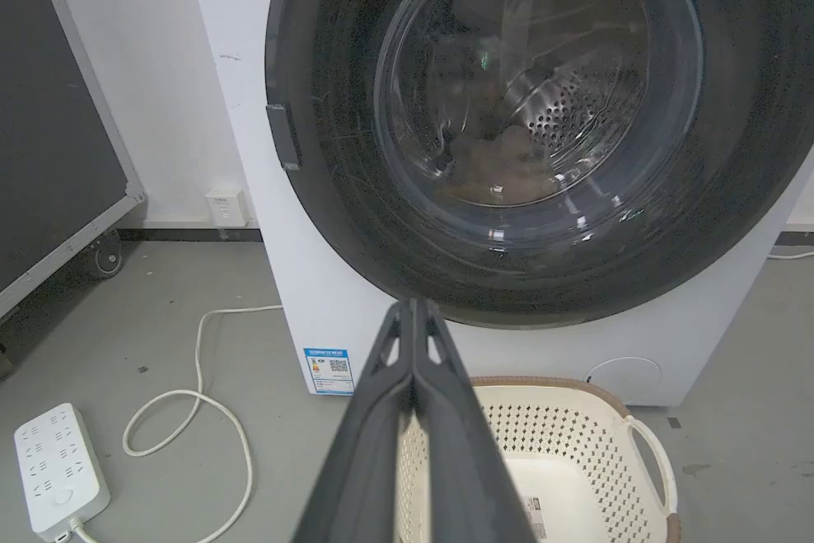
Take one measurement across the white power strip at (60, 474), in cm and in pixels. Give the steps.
Physical size ≈ 10.8 cm
Edges: (24, 488), (95, 461)
Apparent size = √((95 - 24)² + (488 - 461)²) = 76 px
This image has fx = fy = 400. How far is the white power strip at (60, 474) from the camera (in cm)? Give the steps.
Distance from the camera = focal length × physical size / apparent size = 400 × 10.8 / 76 = 56.8 cm
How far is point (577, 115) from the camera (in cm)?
41.9
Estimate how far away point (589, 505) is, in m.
0.550
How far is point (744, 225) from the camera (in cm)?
38.8
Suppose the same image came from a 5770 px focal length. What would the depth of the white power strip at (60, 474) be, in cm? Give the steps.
Distance from the camera = focal length × physical size / apparent size = 5770 × 10.8 / 76 = 819.9 cm
